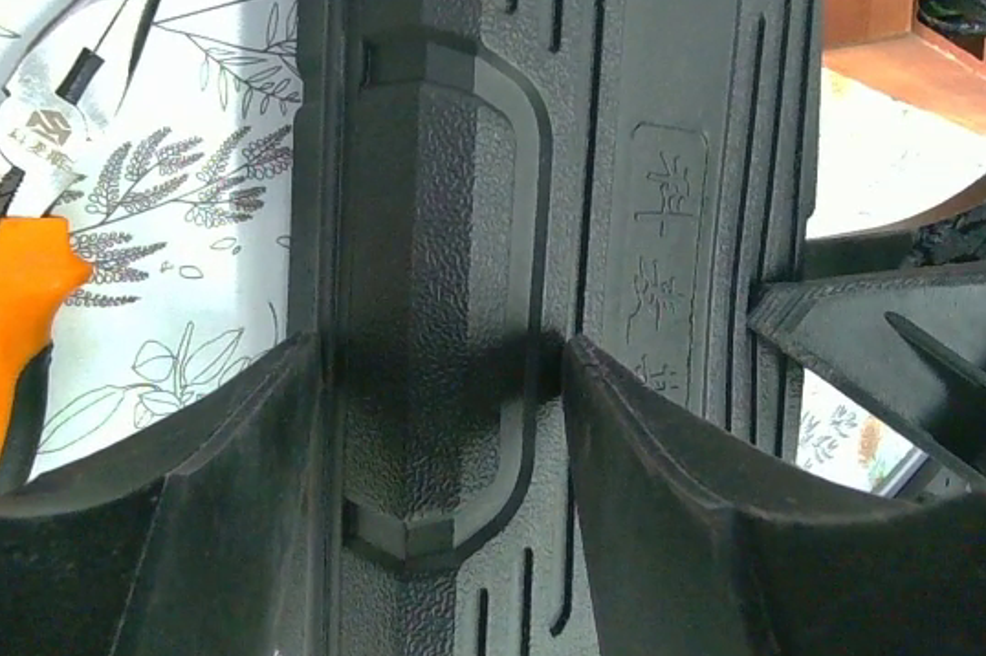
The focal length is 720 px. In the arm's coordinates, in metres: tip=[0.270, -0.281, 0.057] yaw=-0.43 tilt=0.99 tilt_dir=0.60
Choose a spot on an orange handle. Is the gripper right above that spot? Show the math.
Orange handle: pixel (30, 273)
Going straight down, the gripper lands at: (437, 349)
Gap right in the image ≈ -0.069 m
Gap up in the image ≈ 0.017 m
Image right, in the arm's axes = (cos(yaw), sin(yaw)) = (cos(-0.43), sin(-0.43)) = (0.909, -0.417)
Image up, in the arm's axes = (-sin(yaw), cos(yaw)) = (0.417, 0.909)
Move = gap right × image right + gap up × image up = -0.069 × (0.909, -0.417) + 0.017 × (0.417, 0.909) = (-0.056, 0.044) m
New position = tip + move = (0.270, -0.281) + (-0.056, 0.044) = (0.214, -0.237) m
Length of the move = √((-0.056)² + 0.044²) = 0.071 m
Lined up (within 0.02 m)? 0.071 ≥ 0.02, so no
